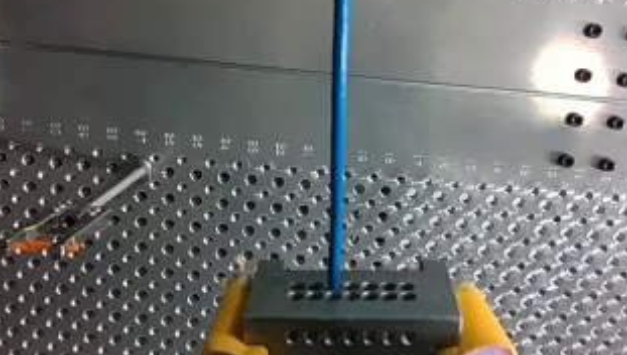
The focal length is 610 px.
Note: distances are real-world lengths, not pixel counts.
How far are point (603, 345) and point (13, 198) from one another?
470 millimetres

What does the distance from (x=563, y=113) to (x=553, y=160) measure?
0.03m

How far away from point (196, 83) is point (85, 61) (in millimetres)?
76

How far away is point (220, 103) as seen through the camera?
0.44 metres

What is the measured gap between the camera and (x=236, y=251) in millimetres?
464

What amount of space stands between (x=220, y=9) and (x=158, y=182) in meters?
0.13

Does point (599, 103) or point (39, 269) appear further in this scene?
point (39, 269)

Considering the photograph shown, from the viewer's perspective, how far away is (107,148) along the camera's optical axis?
0.45 m

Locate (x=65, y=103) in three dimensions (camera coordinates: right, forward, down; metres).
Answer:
(-0.174, 0.442, -0.051)

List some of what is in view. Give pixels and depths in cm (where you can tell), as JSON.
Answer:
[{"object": "perforated table", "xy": [617, 289], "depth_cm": 46.0}, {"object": "grey connector", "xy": [353, 309]}]

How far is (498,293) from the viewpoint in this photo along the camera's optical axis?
1.525 feet

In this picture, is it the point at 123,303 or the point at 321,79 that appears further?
the point at 123,303

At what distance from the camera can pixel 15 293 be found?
479mm

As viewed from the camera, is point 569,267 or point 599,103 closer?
point 599,103

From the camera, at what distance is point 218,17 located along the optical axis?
0.42m

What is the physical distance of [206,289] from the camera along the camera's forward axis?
0.48 meters

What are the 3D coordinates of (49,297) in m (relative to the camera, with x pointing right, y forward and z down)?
(-0.205, 0.480, 0.094)

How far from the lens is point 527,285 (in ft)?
1.52
